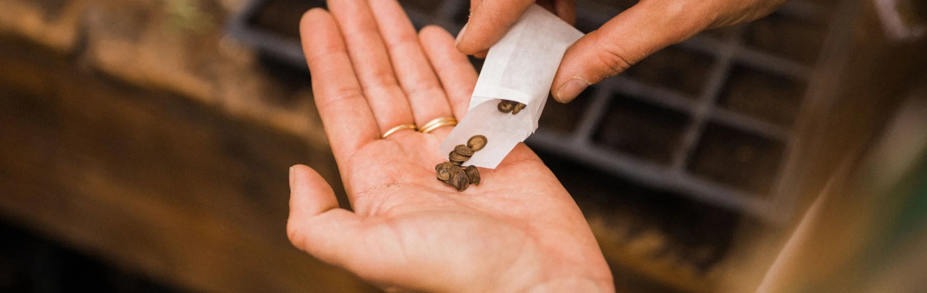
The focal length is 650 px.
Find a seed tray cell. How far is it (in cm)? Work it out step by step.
Pixel: (641, 130)
Edge pixels: (601, 122), (681, 136)
Apparent size = sqrt((681 - 601)^2 + (136 - 122)^2) = 81 px
Real size: about 4.5 cm
Depth = focal length * real size / apparent size = 650 * 4.5 / 81 = 36.1 cm
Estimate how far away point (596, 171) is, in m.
0.35
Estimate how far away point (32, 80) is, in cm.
42.0
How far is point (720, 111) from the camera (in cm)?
35.1
